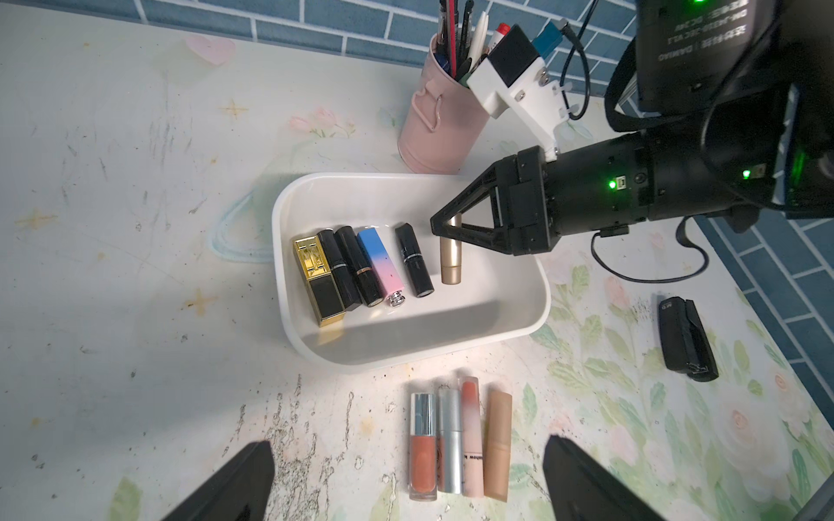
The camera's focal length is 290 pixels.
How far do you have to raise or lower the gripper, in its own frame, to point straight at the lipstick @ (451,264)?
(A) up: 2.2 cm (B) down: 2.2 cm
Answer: (B)
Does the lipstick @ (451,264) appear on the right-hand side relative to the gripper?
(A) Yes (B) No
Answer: (A)
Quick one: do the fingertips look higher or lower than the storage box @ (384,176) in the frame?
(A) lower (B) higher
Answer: (A)
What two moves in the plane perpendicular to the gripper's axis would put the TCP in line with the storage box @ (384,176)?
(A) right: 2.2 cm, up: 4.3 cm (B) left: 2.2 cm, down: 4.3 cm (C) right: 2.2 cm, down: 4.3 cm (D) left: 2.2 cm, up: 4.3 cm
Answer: (D)
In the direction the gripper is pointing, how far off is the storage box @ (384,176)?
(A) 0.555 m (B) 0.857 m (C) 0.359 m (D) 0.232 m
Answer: (D)
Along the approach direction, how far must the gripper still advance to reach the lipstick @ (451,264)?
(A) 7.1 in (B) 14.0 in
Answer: (A)
